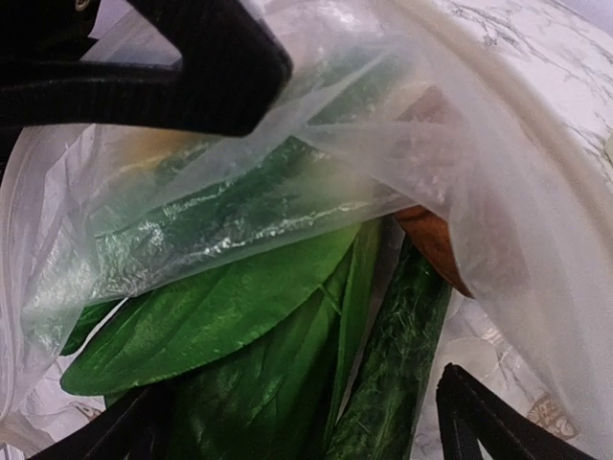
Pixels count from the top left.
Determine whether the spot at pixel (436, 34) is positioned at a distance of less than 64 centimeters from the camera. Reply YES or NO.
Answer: YES
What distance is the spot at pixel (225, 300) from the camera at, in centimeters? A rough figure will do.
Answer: It's about 9 centimeters away.
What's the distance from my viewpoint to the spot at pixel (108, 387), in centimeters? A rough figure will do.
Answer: Close to 8 centimeters.
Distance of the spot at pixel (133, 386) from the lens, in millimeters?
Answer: 79 millimeters, roughly.
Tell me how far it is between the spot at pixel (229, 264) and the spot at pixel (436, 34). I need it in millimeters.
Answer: About 299 millimeters apart.
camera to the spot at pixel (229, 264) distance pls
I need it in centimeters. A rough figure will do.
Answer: 9 centimeters, roughly.
